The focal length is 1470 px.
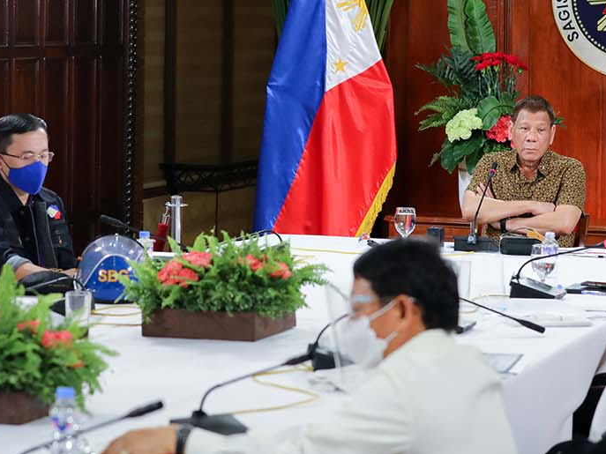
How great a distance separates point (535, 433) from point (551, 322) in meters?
0.61

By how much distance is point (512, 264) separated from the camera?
531 centimetres

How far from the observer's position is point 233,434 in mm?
2696

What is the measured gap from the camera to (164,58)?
910 cm

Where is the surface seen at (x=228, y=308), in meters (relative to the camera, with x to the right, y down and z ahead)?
(-0.19, 0.21, 3.77)

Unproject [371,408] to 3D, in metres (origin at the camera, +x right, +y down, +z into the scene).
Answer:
(0.10, 0.27, 2.19)

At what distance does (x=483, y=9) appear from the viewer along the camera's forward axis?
7.51 metres

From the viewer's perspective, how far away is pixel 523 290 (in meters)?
4.64

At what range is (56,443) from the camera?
2.38m

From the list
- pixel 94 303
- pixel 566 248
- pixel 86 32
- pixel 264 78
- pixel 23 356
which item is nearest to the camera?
pixel 23 356

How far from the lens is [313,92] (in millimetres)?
7311

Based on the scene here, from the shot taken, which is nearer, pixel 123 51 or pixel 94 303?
pixel 94 303

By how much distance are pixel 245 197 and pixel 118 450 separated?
7.76 m

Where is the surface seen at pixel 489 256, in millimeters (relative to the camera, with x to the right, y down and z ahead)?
(687, 111, 5464)

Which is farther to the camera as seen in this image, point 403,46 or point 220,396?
point 403,46

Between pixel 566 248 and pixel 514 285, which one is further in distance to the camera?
pixel 566 248

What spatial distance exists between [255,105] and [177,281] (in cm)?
655

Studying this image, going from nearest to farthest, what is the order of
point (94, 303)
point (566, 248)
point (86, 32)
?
point (94, 303) < point (566, 248) < point (86, 32)

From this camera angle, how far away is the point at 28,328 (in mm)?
2809

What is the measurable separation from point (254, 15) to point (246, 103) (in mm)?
601

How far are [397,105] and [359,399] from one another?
5.74 metres

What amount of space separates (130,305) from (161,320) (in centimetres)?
62

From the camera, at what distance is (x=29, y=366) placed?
2.72 metres
